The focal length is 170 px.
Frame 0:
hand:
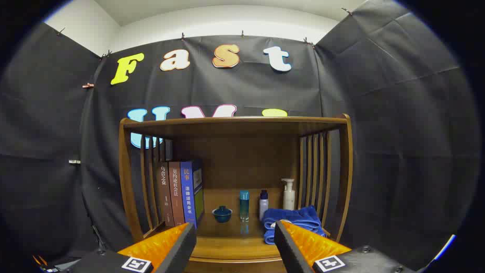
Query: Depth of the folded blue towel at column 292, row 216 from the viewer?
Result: Roughly 51.6 centimetres.
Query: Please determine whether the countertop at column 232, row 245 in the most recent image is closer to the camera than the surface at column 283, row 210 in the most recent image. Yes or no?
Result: yes
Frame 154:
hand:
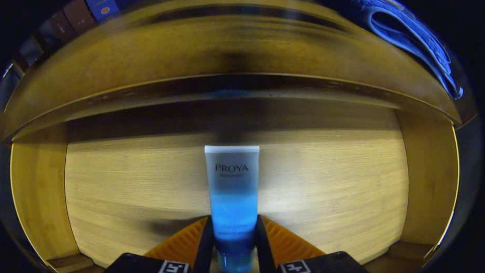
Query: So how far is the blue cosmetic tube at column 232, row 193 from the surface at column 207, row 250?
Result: About 5.1 centimetres, straight-line.
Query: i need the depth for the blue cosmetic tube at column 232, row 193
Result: Close to 11.6 centimetres.
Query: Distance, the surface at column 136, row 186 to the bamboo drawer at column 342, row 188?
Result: I'd say 23.3 centimetres.
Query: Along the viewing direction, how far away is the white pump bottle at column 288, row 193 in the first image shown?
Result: 69.1 centimetres or so.
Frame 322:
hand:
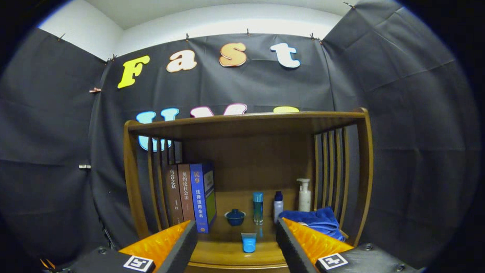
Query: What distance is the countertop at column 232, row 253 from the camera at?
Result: 34.0 centimetres from the camera.
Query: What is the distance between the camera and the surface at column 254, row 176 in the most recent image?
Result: About 70.3 centimetres.
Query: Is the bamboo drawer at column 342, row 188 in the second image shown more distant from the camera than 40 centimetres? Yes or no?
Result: no
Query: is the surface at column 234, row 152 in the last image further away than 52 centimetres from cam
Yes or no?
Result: yes
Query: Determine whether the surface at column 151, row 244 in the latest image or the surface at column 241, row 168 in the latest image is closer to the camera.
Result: The surface at column 151, row 244 in the latest image.
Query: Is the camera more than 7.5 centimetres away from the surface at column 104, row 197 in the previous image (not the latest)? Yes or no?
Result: yes
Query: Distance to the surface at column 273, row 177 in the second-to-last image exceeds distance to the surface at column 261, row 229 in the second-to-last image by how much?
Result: 5.2 centimetres more distance.
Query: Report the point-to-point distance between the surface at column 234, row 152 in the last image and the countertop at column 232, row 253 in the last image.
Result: Around 46.0 centimetres.
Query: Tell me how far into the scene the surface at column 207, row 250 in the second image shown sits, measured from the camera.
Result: I'd say 8.7 centimetres.
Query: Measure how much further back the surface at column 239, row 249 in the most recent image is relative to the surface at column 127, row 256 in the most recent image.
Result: The surface at column 239, row 249 in the most recent image is farther by 31.1 centimetres.
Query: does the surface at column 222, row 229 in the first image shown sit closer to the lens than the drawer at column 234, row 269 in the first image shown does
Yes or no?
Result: no
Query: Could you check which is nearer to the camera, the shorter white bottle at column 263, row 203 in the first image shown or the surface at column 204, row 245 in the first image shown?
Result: That would be the surface at column 204, row 245 in the first image shown.
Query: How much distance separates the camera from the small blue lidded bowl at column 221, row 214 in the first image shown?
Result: Close to 63.5 centimetres.
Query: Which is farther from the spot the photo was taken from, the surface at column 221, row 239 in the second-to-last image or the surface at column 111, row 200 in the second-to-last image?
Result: The surface at column 111, row 200 in the second-to-last image is the more distant one.
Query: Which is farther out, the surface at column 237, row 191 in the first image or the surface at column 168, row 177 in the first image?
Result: Farther: the surface at column 237, row 191 in the first image
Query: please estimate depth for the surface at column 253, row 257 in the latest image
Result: That's 32.0 centimetres.
